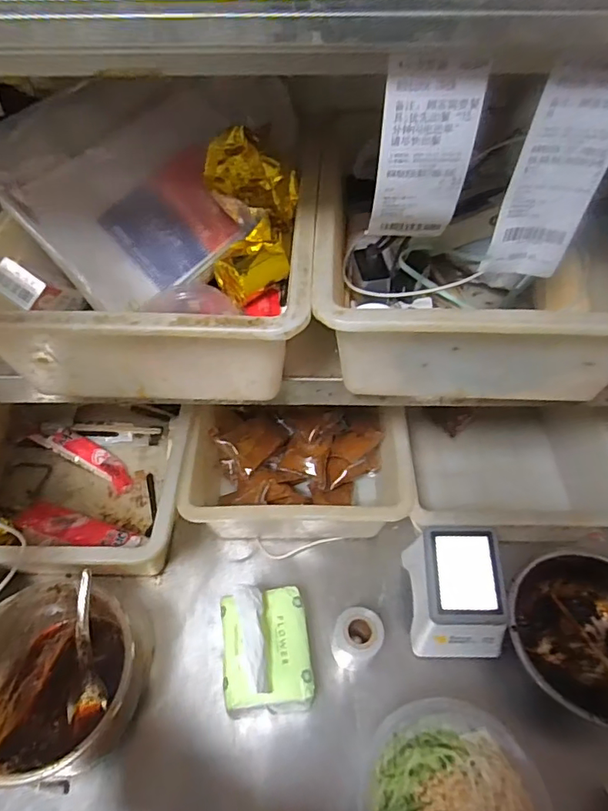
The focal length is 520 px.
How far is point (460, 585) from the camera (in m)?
0.544
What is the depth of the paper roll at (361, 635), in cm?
57.7
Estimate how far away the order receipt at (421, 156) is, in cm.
32.4
